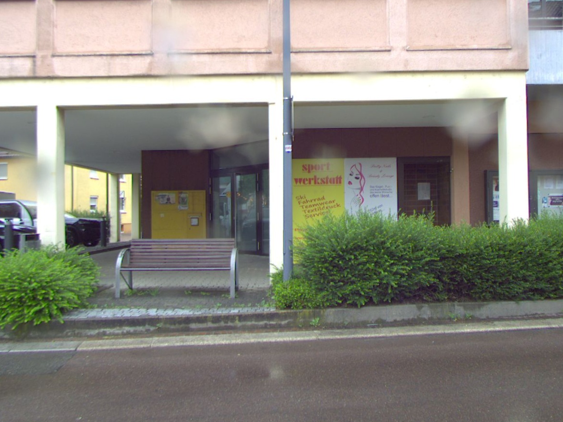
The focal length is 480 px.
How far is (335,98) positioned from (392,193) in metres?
3.49

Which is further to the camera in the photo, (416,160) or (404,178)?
(404,178)

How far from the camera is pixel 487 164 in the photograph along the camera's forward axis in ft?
35.1

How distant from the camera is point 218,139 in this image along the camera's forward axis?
1279 centimetres

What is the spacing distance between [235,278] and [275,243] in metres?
1.06

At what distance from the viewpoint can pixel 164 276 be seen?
8.99 metres

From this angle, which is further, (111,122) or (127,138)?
(127,138)

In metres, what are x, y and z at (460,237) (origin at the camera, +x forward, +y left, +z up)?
(6.71, -2.50, -0.35)

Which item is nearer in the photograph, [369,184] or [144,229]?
[369,184]

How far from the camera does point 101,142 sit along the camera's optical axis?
42.6 feet

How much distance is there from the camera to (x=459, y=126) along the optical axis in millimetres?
10681

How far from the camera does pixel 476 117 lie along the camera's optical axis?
1015 cm

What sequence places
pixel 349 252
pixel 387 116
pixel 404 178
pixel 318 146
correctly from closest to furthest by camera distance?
pixel 349 252 → pixel 387 116 → pixel 318 146 → pixel 404 178

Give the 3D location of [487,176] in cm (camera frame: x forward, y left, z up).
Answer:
(1069, -459, 74)

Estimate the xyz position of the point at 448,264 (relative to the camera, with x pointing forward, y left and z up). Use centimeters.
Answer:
(663, -230, -71)

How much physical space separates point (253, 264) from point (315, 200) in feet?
6.48

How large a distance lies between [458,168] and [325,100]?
4.11 metres

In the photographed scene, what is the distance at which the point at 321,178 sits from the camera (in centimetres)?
1080

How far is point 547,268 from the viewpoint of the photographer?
22.4ft

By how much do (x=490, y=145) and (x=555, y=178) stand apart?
5.26ft

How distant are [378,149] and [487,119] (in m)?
2.51

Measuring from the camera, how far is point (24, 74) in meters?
8.09

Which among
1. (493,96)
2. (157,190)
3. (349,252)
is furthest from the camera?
(157,190)
